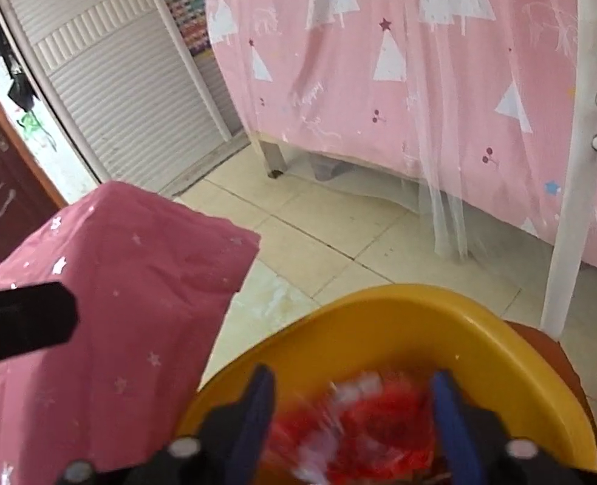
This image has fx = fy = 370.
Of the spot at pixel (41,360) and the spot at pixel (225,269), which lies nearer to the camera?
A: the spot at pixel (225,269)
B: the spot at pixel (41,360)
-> B
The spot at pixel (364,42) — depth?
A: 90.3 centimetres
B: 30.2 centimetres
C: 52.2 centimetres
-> A
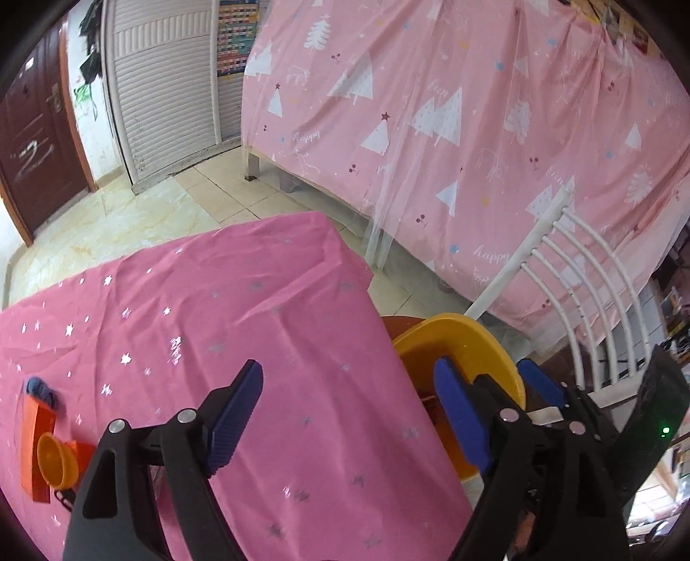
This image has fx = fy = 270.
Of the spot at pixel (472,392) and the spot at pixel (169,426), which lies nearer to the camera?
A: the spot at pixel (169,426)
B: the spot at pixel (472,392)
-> A
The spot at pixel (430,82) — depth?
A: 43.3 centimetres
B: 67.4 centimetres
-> B
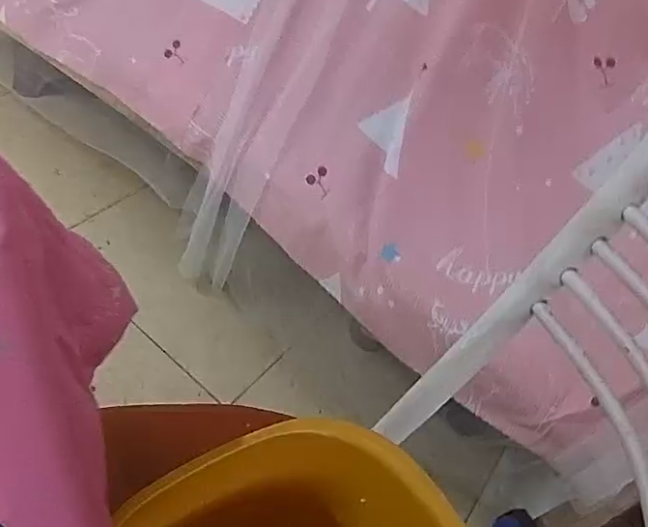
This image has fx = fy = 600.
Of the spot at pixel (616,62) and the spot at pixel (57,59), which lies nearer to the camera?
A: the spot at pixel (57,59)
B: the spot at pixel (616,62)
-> B
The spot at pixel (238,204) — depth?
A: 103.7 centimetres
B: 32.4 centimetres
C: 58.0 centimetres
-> A
